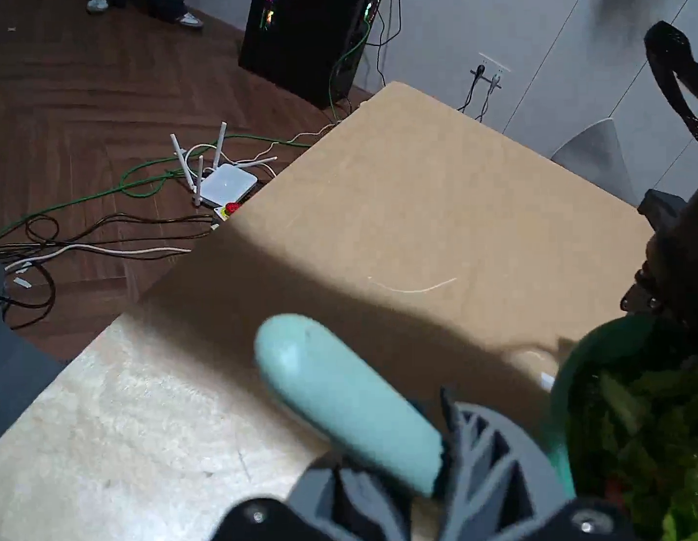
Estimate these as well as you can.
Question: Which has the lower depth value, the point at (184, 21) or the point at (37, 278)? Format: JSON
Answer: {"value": "point at (37, 278)"}

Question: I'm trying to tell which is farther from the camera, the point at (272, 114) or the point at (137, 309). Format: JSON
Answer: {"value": "point at (272, 114)"}

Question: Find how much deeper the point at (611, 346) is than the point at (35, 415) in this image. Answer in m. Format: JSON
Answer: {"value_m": 0.030}

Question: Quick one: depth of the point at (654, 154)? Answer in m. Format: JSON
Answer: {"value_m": 2.131}

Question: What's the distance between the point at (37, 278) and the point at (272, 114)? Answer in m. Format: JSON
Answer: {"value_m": 1.158}

